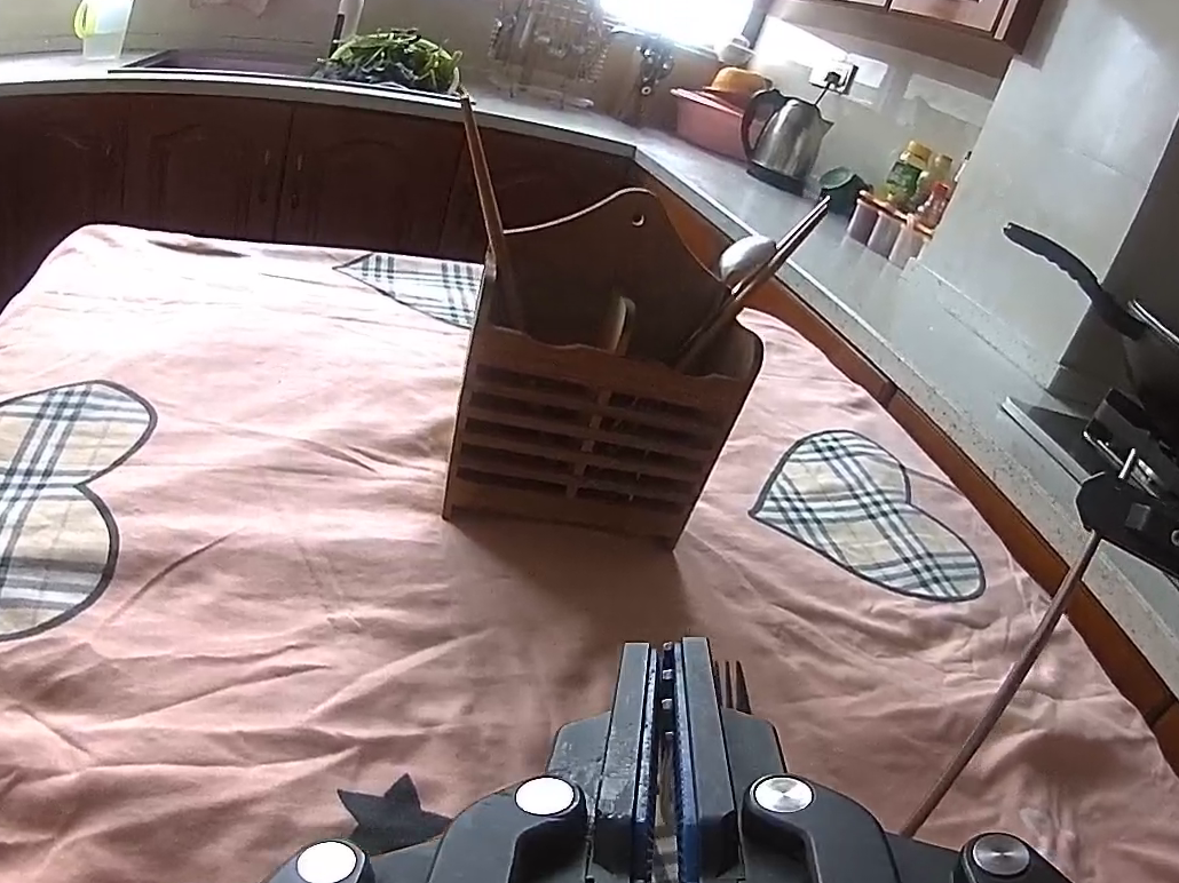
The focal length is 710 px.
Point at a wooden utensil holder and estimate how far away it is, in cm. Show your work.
Pixel: (566, 428)
Edge pixels: (586, 525), (642, 190)
Size in pixels = sqrt((642 - 586)^2 + (525 - 190)^2) = 340 px
Actual size ≈ 18.9 cm
Distance = focal length * actual size / size in pixels = 710 * 18.9 / 340 = 39.5 cm
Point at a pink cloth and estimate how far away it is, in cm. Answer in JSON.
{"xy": [242, 697], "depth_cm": 24.0}
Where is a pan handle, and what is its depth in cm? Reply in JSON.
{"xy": [1023, 237], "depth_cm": 66.4}
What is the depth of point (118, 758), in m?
0.192
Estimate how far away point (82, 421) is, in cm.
31.4
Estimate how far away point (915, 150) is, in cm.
133.5
